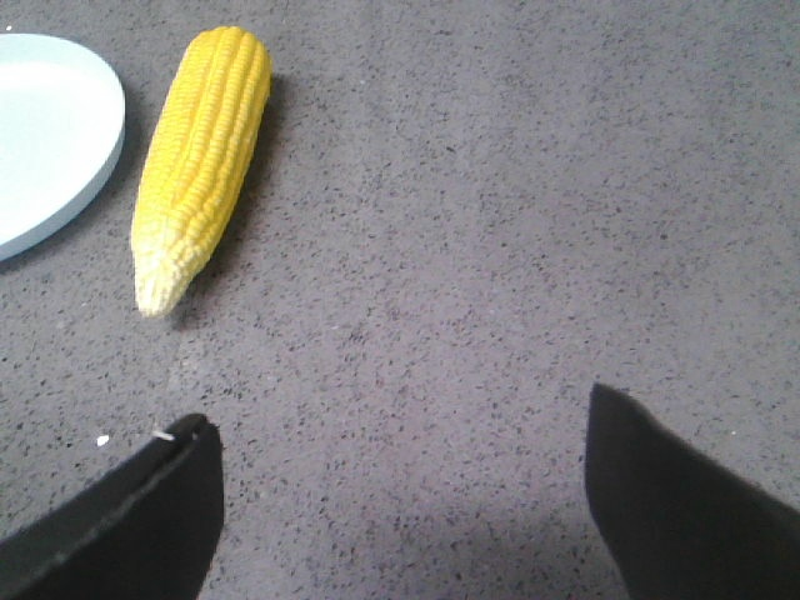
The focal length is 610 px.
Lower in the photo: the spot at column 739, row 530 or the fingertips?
the spot at column 739, row 530

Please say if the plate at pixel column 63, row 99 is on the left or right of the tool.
left

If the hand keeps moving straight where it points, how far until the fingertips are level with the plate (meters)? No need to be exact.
0.30 m

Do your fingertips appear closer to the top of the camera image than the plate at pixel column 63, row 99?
no

